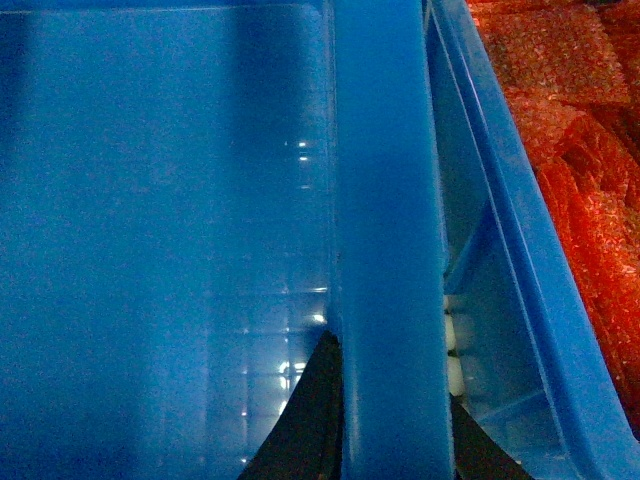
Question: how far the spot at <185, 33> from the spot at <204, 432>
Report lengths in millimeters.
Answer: 259

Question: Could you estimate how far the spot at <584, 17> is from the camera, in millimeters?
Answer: 397

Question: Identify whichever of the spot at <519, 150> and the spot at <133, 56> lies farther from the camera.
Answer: spot at <133, 56>

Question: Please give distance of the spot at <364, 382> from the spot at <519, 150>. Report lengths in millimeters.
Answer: 174

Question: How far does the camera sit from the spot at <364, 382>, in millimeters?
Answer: 62

